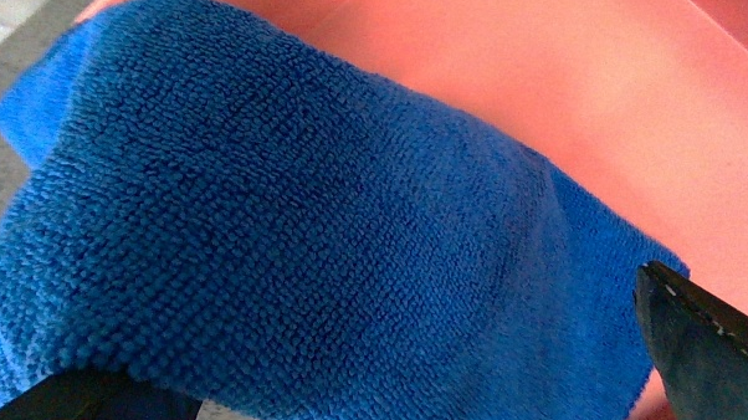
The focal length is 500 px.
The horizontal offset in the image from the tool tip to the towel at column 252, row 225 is 0.03 metres left.
